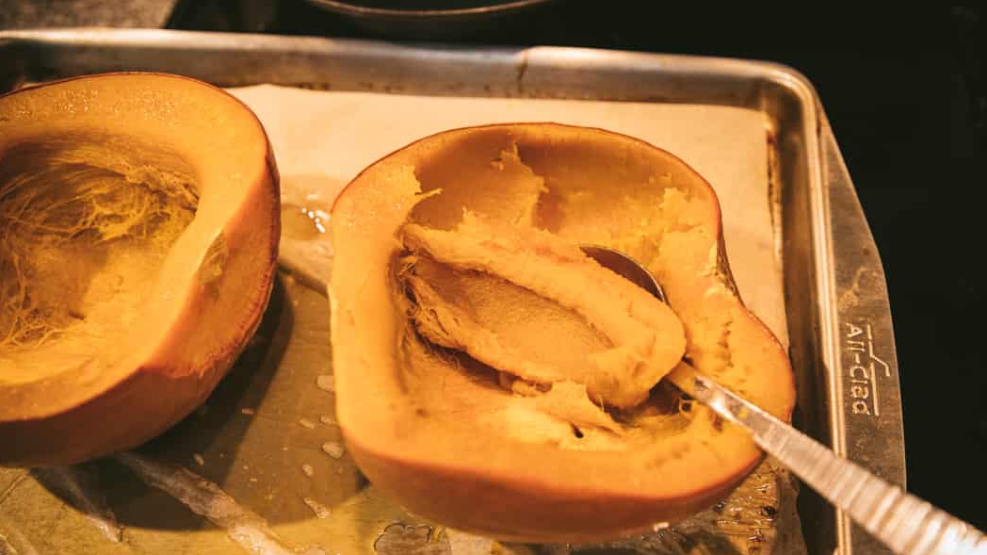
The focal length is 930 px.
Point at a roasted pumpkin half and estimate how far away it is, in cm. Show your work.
Position in the image: (540, 334)
Edges: (340, 199), (747, 473)
Size in pixels = sqrt((747 - 340)^2 + (473 - 199)^2) = 491 px
Real size: about 17.0 cm
Distance = focal length * real size / size in pixels = 930 * 17.0 / 491 = 32.2 cm
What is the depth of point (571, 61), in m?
0.44
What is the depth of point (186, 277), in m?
0.31
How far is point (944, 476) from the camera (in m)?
0.38
